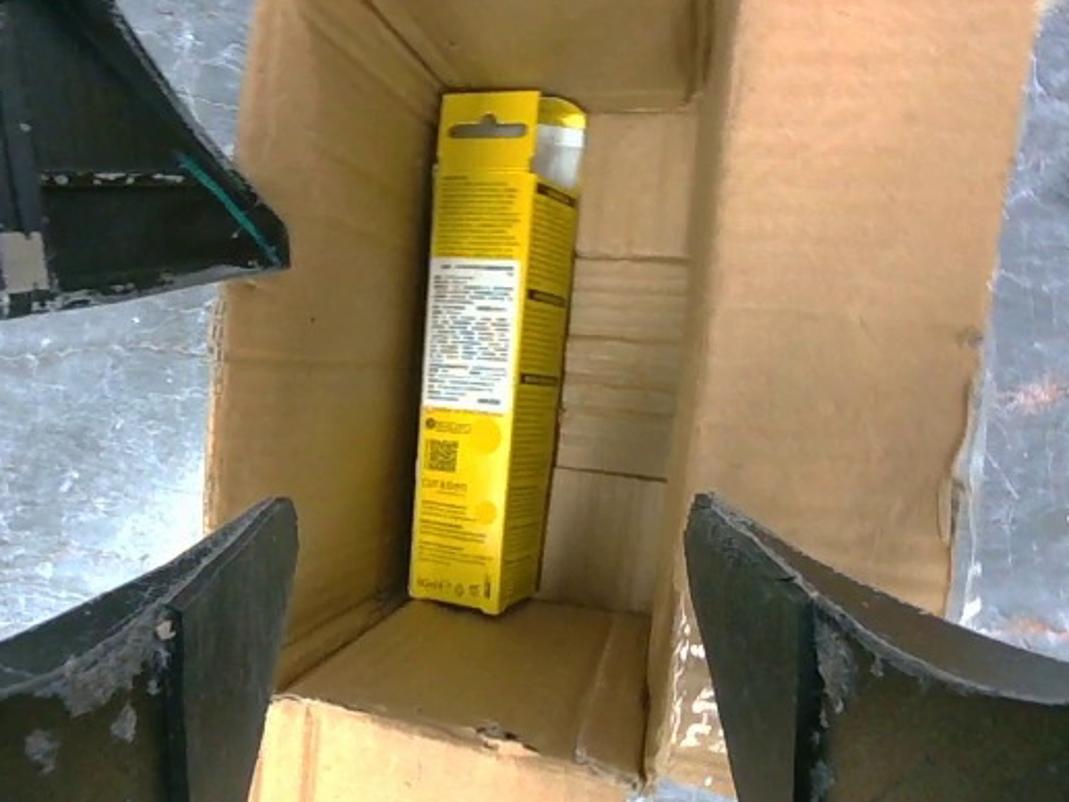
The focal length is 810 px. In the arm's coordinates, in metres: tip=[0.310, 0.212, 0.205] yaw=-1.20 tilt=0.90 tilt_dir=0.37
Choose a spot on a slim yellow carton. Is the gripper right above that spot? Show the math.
Slim yellow carton: pixel (489, 397)
Going straight down, the gripper lands at: (492, 478)
Gap right in the picture: about -0.001 m
Gap up in the picture: about 0.030 m
Picture right, in the arm's axes = (cos(yaw), sin(yaw)) = (cos(-1.20), sin(-1.20)) = (0.362, -0.932)
Picture up, in the arm's axes = (-sin(yaw), cos(yaw)) = (0.932, 0.362)
Move = gap right * picture right + gap up * picture up = -0.001 * (0.362, -0.932) + 0.030 * (0.932, 0.362) = (0.028, 0.012) m
New position = tip + move = (0.310, 0.212) + (0.028, 0.012) = (0.338, 0.224) m
Length of the move = sqrt(0.028^2 + 0.012^2) = 0.030 m
Lined up (within 0.02 m)? 0.030 >= 0.02, so no
